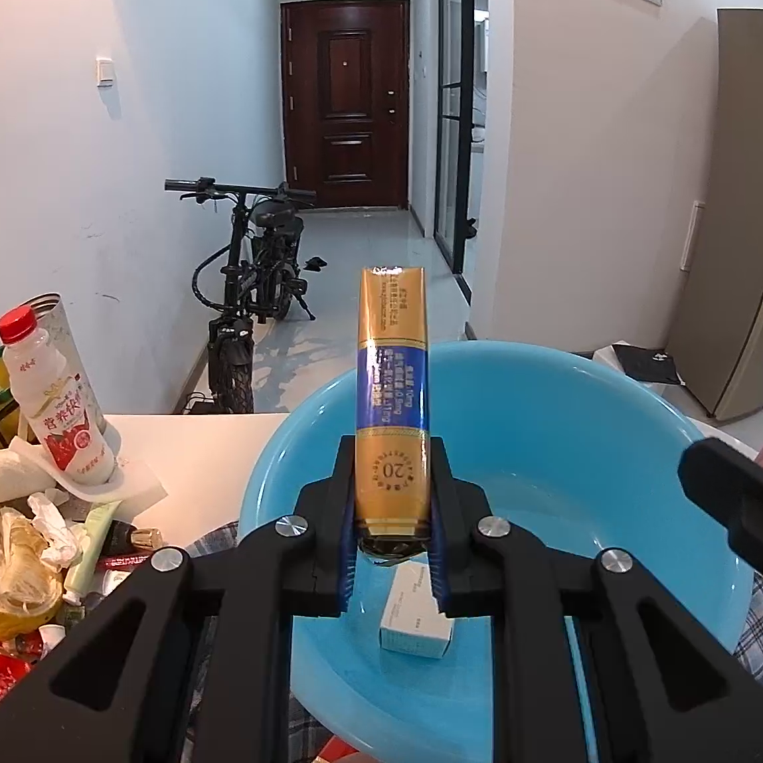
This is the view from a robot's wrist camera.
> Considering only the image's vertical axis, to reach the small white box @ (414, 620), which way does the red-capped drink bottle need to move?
down
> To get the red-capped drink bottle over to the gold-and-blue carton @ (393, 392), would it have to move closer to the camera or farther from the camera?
closer
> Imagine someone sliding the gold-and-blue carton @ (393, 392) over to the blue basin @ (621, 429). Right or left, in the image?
right
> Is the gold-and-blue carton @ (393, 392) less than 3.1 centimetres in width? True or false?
True.
